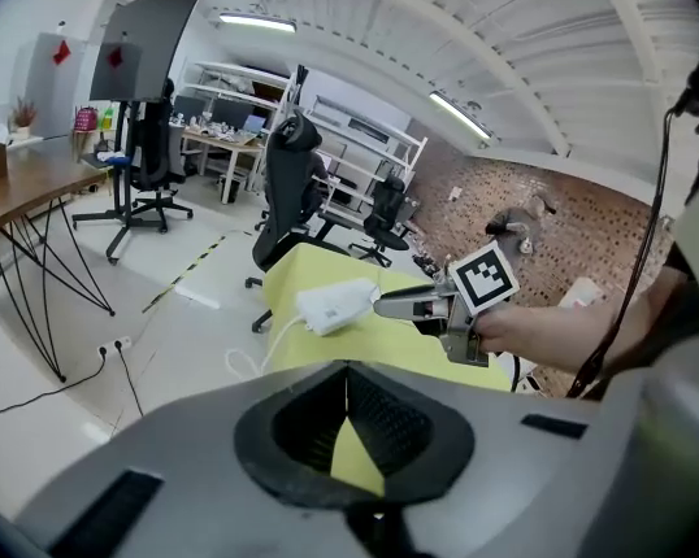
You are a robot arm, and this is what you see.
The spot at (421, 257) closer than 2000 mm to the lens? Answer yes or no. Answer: No.
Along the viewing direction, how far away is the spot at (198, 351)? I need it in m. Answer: 0.808 m.
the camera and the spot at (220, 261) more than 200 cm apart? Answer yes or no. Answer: No.
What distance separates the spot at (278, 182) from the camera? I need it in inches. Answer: 28.7 in.
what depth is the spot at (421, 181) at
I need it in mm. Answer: 5027 mm.
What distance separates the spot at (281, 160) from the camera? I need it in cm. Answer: 70.6 cm.
